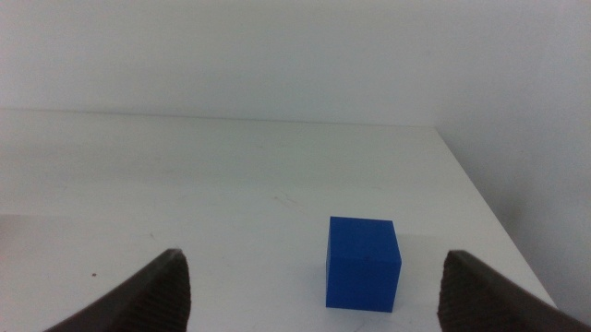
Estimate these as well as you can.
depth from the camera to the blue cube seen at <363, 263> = 28.6cm
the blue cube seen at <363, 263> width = 5.1cm
